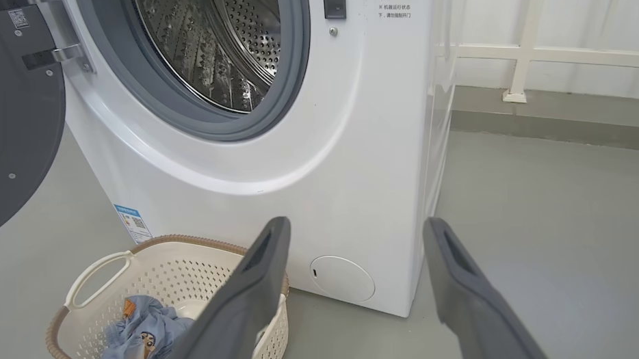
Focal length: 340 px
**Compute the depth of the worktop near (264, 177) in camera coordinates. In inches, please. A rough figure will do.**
No worktop in view

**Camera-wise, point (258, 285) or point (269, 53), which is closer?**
Point (258, 285)

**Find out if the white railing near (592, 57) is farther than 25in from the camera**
Yes

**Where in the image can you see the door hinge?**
(55, 23)

